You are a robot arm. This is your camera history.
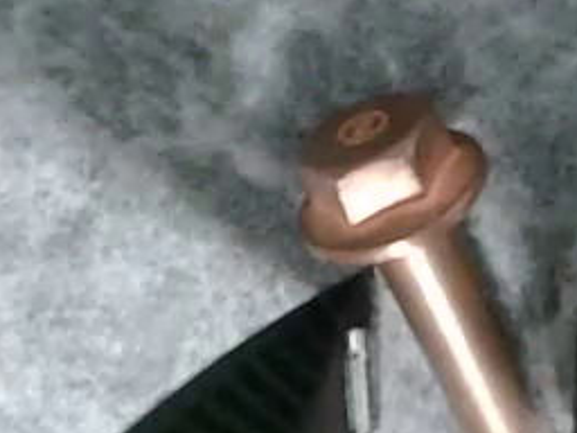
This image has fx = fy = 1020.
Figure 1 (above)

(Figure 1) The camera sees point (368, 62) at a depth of 105 millimeters.
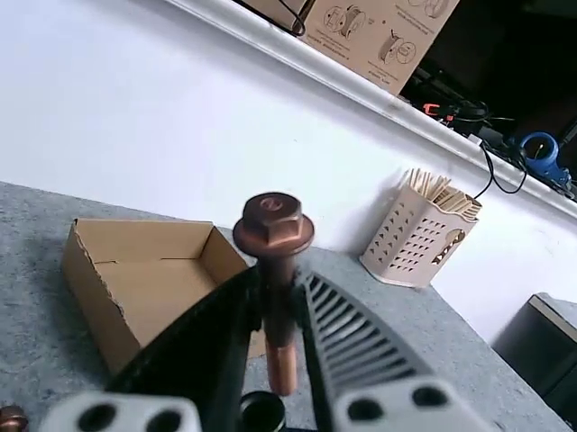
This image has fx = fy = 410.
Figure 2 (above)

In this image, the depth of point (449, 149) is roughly 653 millimeters.
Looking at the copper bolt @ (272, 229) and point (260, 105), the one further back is point (260, 105).
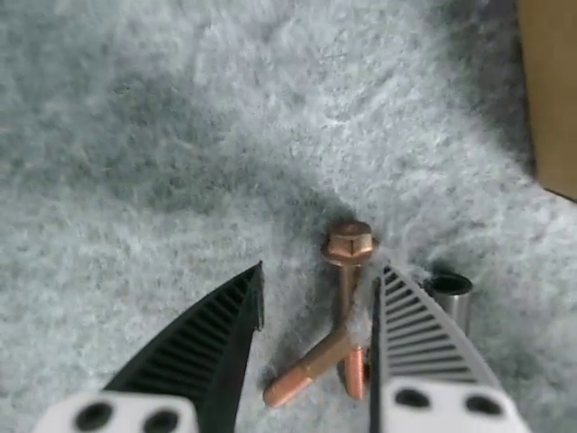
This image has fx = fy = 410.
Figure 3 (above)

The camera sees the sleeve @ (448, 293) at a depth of 139 millimeters.
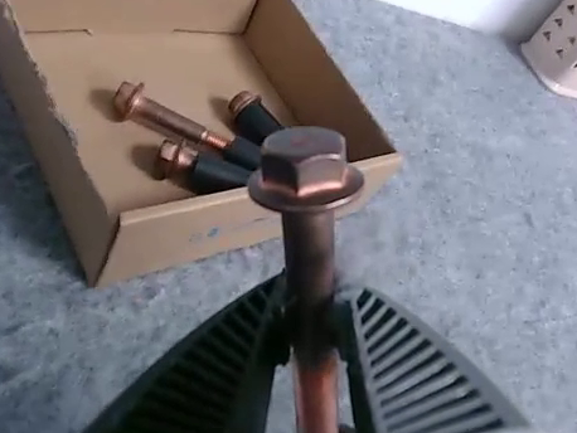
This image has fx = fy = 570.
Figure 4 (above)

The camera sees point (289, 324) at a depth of 119 millimeters.
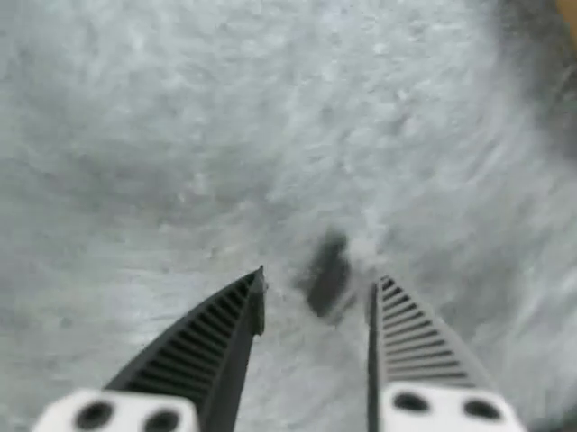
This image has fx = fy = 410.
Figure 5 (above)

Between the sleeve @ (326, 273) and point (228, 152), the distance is 68 millimeters.
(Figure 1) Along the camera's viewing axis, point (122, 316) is 128 millimeters out.
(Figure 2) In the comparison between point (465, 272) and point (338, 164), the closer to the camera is point (338, 164).
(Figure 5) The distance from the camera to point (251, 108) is 173 millimeters.
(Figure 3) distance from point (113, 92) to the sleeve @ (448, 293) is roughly 130 millimeters
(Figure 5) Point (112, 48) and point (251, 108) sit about 66 millimeters from each other.
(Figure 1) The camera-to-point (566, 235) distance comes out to 113 millimeters.
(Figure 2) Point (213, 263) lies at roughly 452 millimeters from the camera.
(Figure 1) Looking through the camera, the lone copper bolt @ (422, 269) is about 109 millimeters away.
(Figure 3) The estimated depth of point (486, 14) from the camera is 124 millimeters.
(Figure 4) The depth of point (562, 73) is 529 millimeters.
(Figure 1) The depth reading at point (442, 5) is 101 millimeters.
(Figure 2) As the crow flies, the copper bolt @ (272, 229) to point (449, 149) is 616 millimeters.
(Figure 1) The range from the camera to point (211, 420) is 102 millimeters.
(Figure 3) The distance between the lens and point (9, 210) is 148 millimeters.
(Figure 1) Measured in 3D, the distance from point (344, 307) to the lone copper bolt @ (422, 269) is 12 millimeters.
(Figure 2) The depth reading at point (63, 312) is 328 millimeters.
